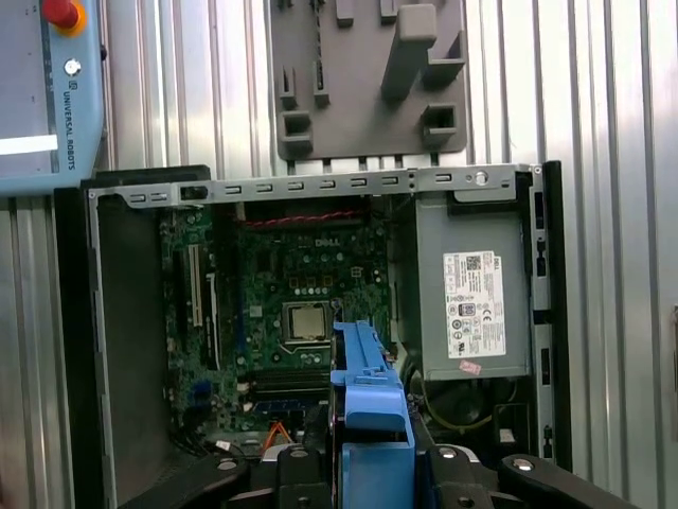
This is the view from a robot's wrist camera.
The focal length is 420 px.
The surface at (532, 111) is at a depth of 461 mm.
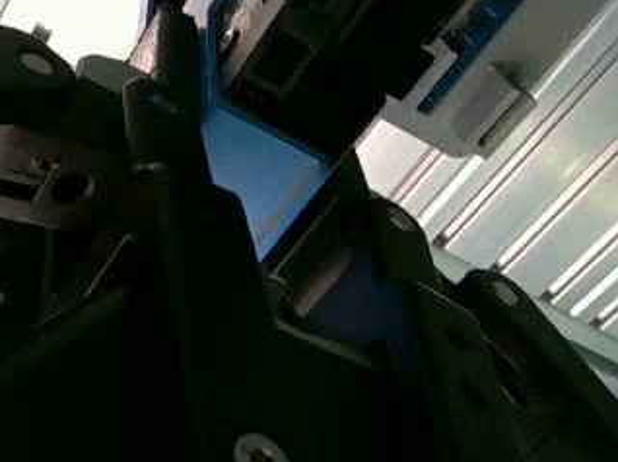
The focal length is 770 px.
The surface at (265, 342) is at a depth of 83 mm.
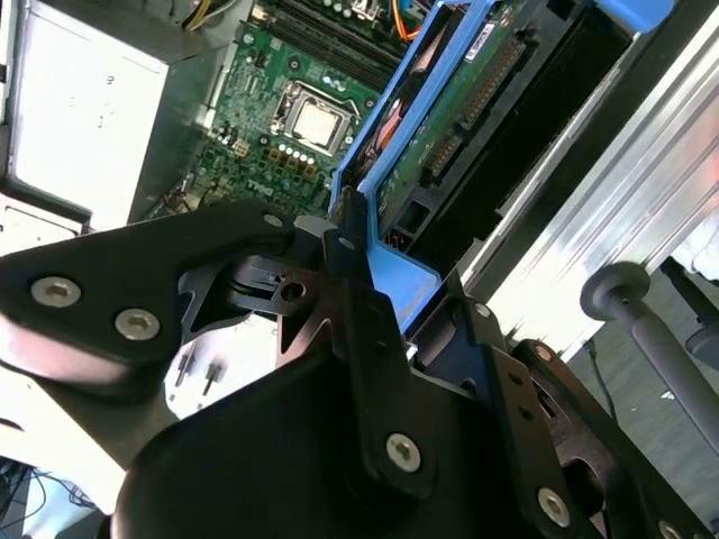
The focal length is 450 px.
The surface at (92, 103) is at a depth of 269 mm.
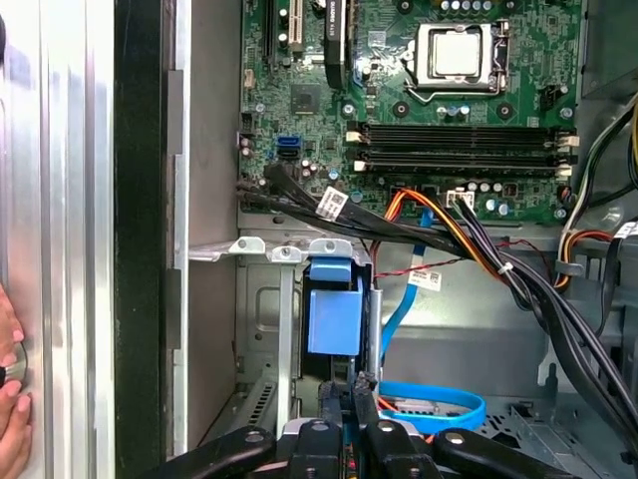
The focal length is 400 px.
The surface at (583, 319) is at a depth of 219 mm.
